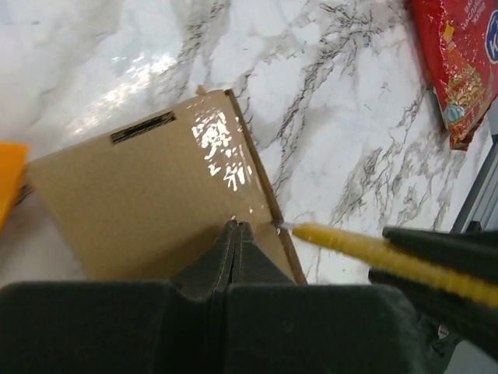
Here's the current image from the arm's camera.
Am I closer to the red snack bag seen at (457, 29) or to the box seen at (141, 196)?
the box

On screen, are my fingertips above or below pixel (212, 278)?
above

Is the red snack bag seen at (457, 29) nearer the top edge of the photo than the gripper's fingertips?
yes

